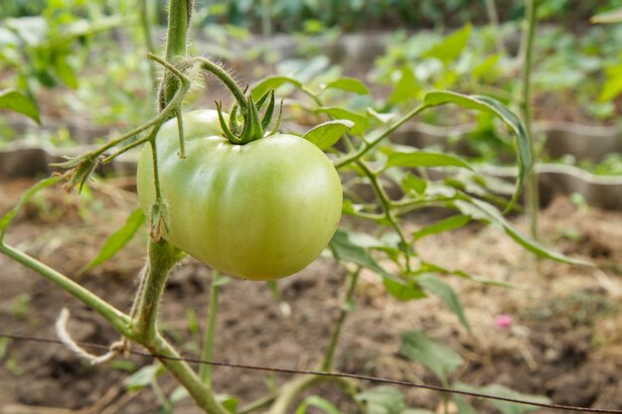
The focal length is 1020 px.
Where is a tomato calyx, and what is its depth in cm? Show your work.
Location: (250, 119)
Edges: (223, 131), (282, 105)
Size in the image = sqrt((282 - 223)**2 + (131 - 105)**2) = 64 px
True size ~ 2.5 cm
Depth = focal length * true size / size in the image = 1020 * 2.5 / 64 = 39.8 cm
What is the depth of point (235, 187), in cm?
38.4
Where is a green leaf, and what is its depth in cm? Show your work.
Location: (517, 235)
Edges: (457, 200), (592, 265)
Size in the image = sqrt((592 - 457)**2 + (265 - 200)**2) = 150 px
True size ~ 7.6 cm
Depth = focal length * true size / size in the image = 1020 * 7.6 / 150 = 51.7 cm
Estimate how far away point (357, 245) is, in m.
0.529
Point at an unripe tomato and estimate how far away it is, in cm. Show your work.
Location: (242, 198)
Edges: (139, 160), (334, 231)
Size in the image = sqrt((334 - 139)**2 + (231 - 160)**2) = 208 px
True size ~ 7.9 cm
Depth = focal length * true size / size in the image = 1020 * 7.9 / 208 = 38.7 cm
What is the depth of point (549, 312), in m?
0.873
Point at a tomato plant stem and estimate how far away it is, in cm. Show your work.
Location: (211, 328)
Edges: (205, 382), (217, 270)
Size in the image = sqrt((217 - 205)**2 + (382 - 270)**2) = 113 px
True size ~ 6.9 cm
Depth = focal length * true size / size in the image = 1020 * 6.9 / 113 = 62.3 cm
